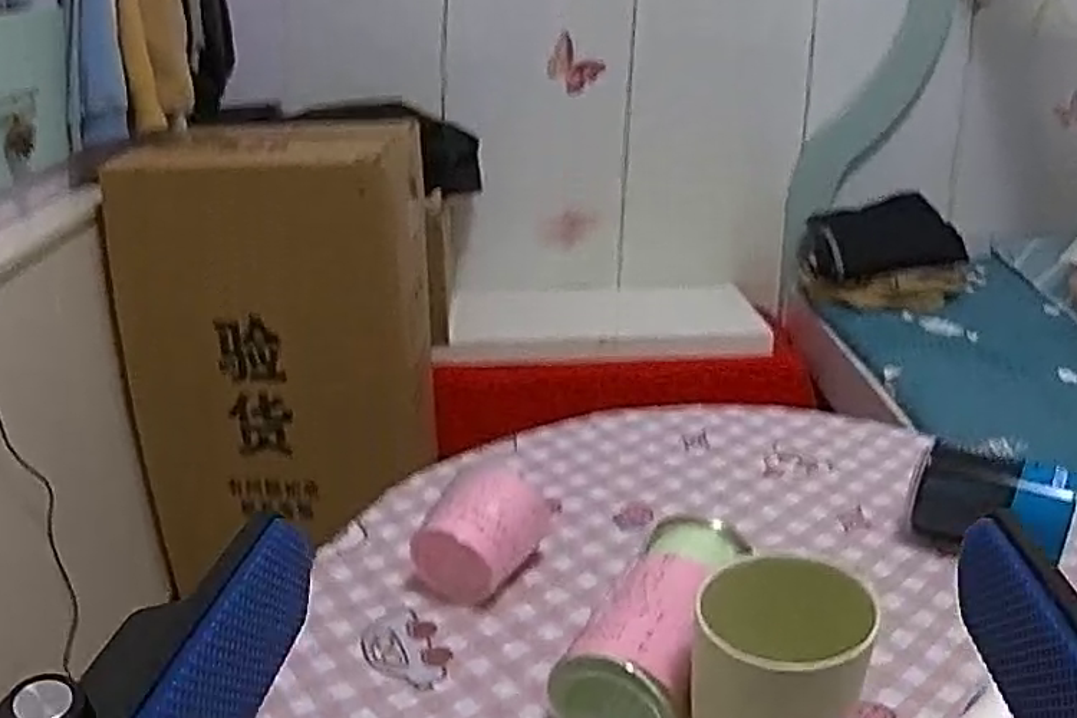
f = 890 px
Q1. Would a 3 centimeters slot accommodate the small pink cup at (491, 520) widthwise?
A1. No

